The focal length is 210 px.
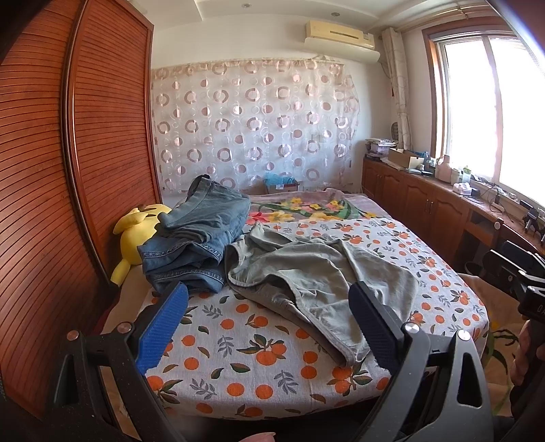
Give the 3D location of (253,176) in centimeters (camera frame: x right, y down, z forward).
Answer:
(-14.2, -54.0, 218.2)

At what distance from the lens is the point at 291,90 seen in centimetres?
180.9

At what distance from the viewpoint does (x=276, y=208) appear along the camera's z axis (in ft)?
4.491

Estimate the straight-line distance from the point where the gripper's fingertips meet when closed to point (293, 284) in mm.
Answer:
208

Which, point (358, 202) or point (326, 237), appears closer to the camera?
point (326, 237)

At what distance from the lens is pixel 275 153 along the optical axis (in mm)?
2103

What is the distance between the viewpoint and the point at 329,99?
1871mm

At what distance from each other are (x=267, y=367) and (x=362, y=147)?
8.141 ft

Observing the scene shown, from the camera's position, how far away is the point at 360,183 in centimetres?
232.7

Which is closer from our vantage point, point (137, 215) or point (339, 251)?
point (339, 251)

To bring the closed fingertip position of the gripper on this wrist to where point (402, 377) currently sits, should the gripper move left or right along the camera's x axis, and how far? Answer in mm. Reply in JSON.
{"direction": "right", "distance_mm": 42}

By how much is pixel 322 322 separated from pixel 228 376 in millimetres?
153

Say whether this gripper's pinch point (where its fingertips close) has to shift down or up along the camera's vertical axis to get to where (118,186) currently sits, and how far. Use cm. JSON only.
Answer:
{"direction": "up", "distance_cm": 22.9}

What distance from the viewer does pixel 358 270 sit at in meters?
0.377

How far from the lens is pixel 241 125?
1932 millimetres

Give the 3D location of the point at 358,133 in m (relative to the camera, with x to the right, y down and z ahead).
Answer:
(1.035, -1.080, 2.070)

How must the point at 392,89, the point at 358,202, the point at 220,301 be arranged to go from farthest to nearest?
the point at 392,89, the point at 358,202, the point at 220,301

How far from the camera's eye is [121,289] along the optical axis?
636mm

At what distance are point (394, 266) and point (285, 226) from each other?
0.313 m

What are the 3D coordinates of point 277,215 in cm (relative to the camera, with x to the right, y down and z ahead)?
(5.9, -7.7, 128.6)

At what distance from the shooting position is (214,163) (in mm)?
2069

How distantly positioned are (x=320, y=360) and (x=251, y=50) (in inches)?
94.68

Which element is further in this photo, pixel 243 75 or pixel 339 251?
pixel 243 75

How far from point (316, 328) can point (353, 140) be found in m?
2.335

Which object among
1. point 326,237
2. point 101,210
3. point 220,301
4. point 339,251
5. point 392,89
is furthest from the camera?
point 392,89

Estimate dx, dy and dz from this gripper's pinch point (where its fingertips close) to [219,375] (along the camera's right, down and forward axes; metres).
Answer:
(-0.061, 0.152, 0.084)

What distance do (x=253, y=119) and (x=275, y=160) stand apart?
1.630 feet
